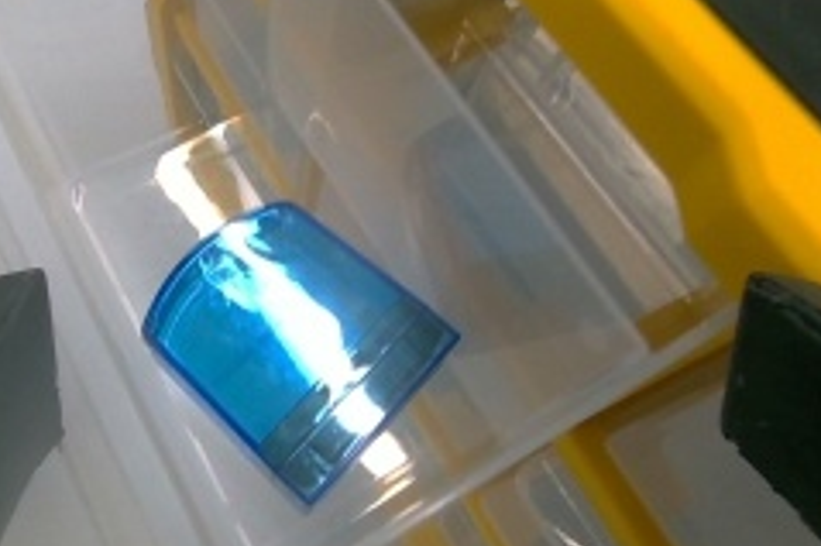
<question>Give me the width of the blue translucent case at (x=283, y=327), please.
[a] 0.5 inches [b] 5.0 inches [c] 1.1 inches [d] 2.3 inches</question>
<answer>d</answer>
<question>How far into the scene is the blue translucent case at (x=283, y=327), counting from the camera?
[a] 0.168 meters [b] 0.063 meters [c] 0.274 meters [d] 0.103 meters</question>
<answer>a</answer>
